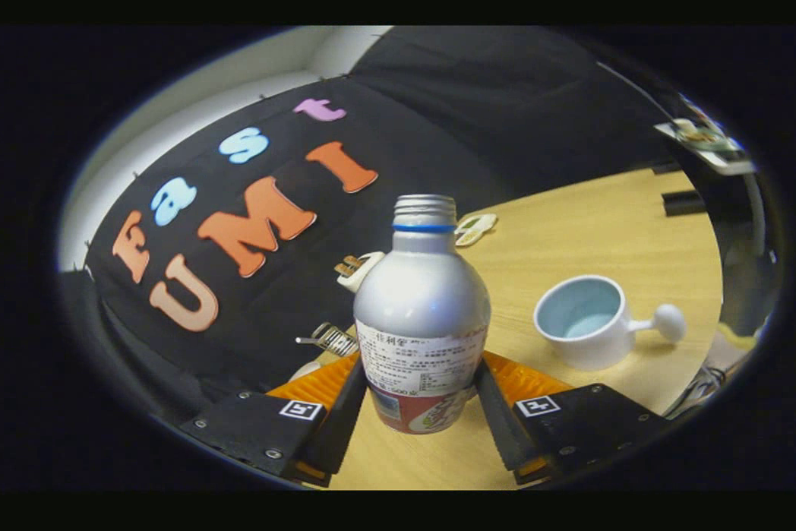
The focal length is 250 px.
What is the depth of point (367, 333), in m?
0.10
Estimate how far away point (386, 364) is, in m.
0.10
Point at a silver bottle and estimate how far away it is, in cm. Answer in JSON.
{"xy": [421, 304], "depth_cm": 8.9}
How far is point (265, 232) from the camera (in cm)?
59.5
